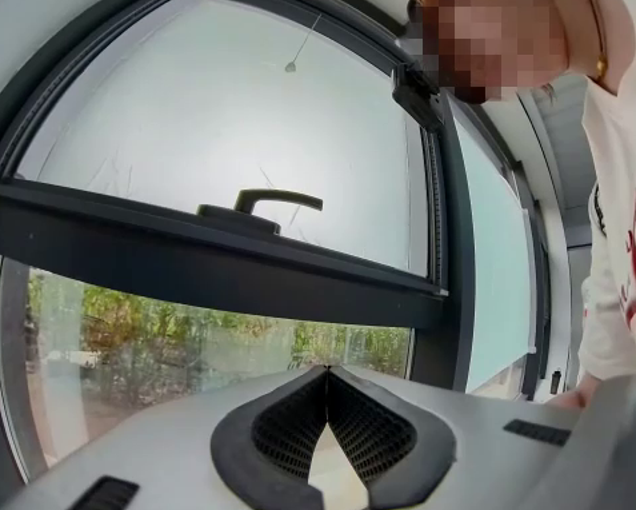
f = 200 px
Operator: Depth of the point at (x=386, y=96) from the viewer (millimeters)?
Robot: around 562 millimeters
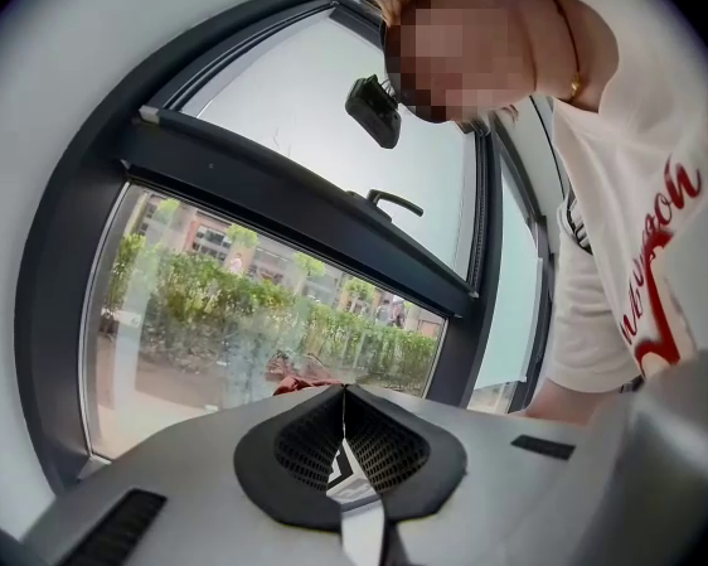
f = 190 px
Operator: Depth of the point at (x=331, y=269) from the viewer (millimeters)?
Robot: around 425 millimeters
